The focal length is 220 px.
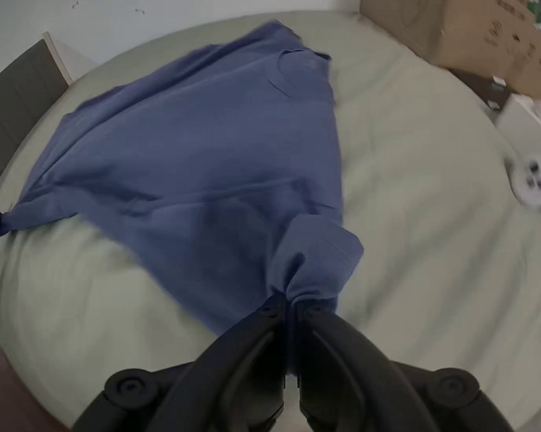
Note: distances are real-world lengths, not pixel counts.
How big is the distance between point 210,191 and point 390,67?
371 millimetres

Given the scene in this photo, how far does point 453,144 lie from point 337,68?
217mm

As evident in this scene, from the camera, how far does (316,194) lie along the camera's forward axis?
174mm

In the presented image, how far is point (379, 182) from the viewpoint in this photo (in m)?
0.182

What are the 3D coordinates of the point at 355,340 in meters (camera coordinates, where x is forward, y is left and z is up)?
(0.067, -0.029, -0.044)

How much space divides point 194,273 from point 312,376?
0.111 meters

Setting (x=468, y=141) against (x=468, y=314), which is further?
(x=468, y=141)

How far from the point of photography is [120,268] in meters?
0.172

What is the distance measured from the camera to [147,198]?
0.645 feet

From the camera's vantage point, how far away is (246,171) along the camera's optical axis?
7.55 inches

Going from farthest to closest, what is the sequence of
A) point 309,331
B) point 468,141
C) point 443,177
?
1. point 468,141
2. point 443,177
3. point 309,331

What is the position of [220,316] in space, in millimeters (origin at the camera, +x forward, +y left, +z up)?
(142, 35, -69)

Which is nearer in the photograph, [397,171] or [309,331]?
[309,331]

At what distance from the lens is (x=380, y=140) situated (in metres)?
0.208

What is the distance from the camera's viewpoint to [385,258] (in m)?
0.150

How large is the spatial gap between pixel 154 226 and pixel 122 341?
0.104 m

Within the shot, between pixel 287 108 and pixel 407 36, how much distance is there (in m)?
0.487

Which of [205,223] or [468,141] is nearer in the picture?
[205,223]

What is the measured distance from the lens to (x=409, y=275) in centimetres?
14.0

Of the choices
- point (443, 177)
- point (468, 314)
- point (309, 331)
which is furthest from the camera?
point (443, 177)

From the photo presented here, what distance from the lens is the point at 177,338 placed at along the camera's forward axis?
0.140 metres

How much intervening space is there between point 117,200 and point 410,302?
279 millimetres

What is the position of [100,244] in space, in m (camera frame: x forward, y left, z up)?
(0.185, 0.173, -0.031)
